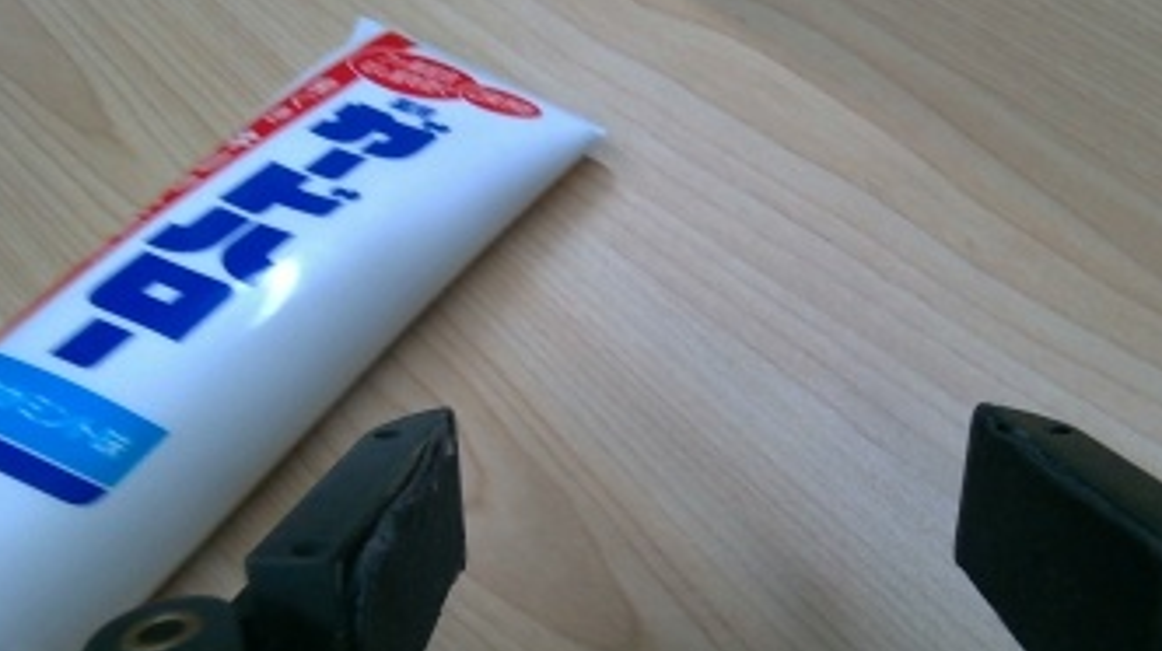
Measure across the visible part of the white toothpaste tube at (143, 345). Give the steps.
Real span: about 4.0 cm
Endpoints: (73, 273), (264, 469)
Apparent span = sqrt((264 - 73)^2 + (469 - 273)^2) = 274 px
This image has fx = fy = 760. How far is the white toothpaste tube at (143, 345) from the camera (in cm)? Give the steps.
Depth = focal length * real span / apparent span = 760 * 4.0 / 274 = 11.1 cm
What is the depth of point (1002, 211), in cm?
15.9
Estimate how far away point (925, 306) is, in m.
0.150
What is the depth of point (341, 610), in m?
0.063
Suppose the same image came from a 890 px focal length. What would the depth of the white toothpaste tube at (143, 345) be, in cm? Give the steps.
Depth = focal length * real span / apparent span = 890 * 4.0 / 274 = 13.0 cm
